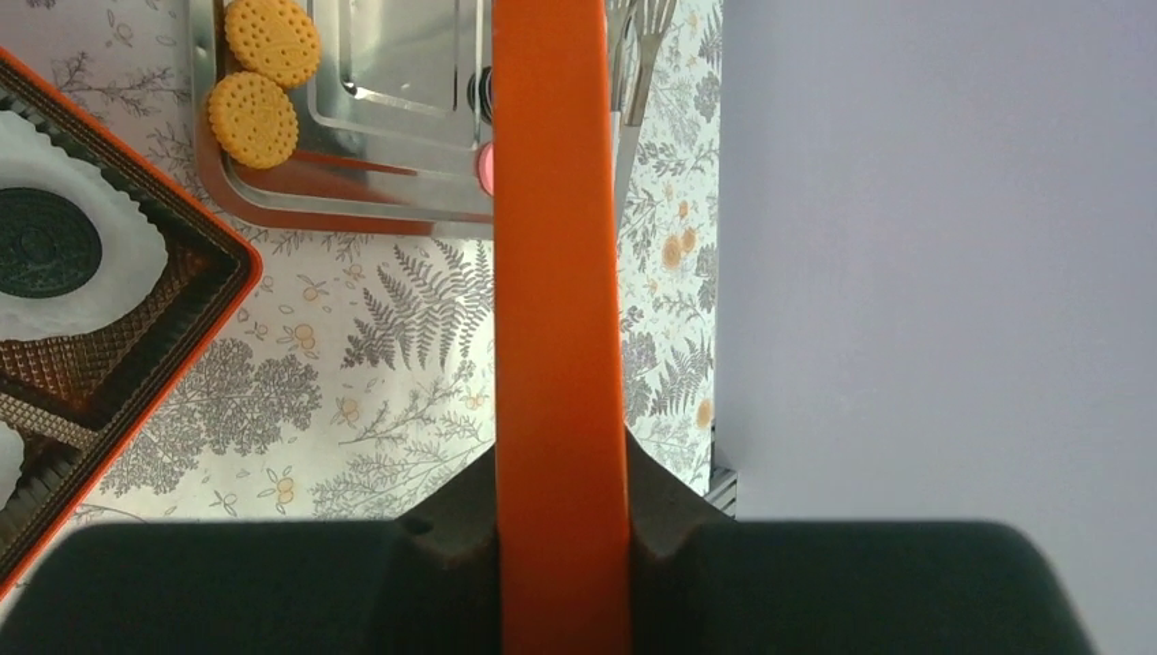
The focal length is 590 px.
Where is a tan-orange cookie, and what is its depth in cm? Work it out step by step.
Position in the image: (270, 30)
Edge pixels: (229, 44), (319, 44)
Size in pixels = 319 - 229 = 90 px
Real size: about 4.6 cm
Distance from the camera = focal length * real size / size in pixels = 590 * 4.6 / 90 = 30.2 cm
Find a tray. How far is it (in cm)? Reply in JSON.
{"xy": [86, 382], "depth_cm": 27.5}
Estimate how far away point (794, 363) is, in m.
0.807
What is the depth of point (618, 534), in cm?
6.8
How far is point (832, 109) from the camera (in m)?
0.715
